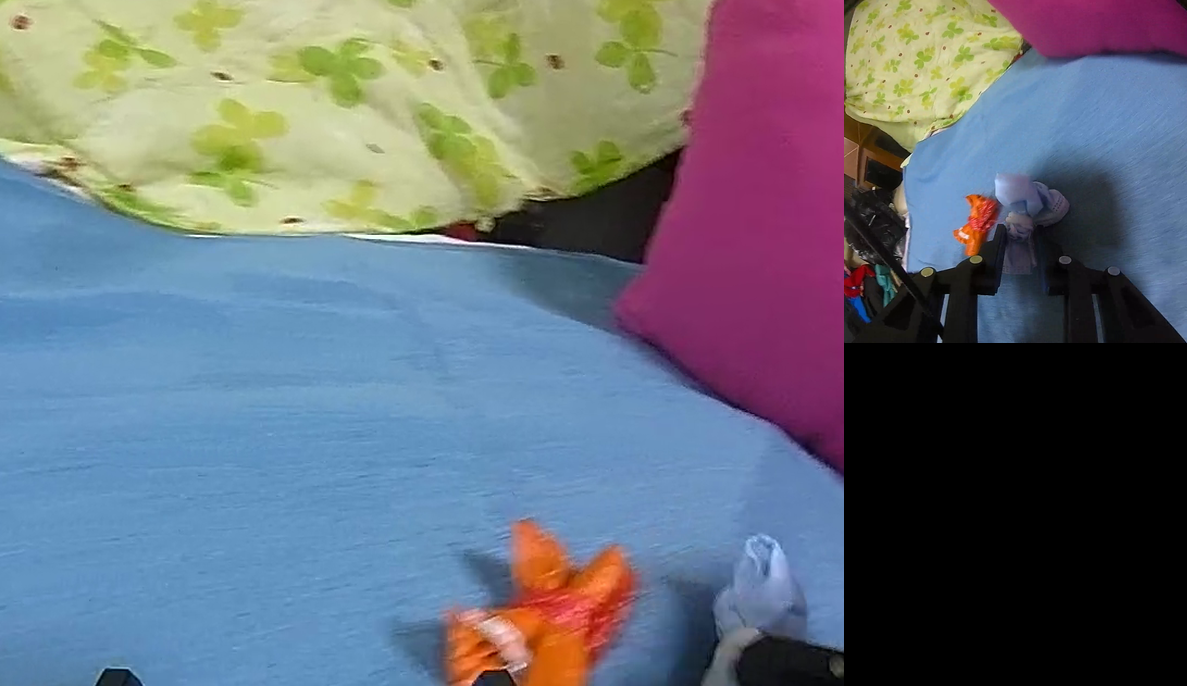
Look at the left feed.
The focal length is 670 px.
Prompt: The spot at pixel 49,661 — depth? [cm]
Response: roughly 16.3cm

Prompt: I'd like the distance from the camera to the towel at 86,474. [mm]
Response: roughly 245mm

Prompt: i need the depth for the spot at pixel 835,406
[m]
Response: roughly 0.352m

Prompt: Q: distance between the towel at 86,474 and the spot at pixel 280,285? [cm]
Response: roughly 22.2cm

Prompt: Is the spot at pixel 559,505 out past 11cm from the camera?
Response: yep

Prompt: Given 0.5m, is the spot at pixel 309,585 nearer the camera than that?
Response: yep

